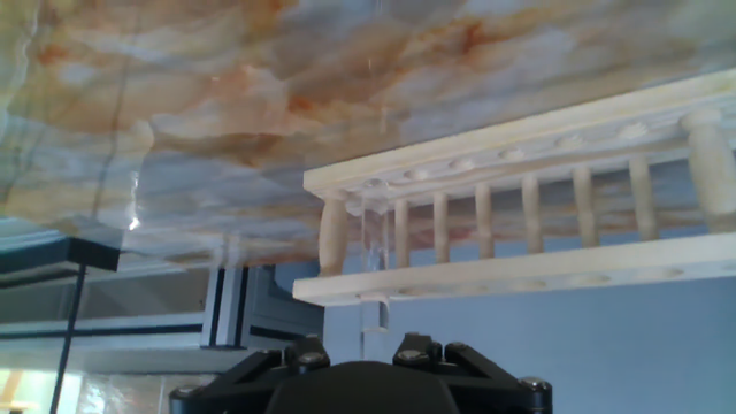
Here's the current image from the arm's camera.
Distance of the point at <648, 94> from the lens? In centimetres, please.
23.8 cm

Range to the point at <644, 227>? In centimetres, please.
26.1 cm

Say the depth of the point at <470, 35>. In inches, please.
8.2 in

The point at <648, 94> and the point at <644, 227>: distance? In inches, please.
2.6 in

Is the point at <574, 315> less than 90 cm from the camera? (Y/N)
Y

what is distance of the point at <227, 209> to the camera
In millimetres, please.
417 mm

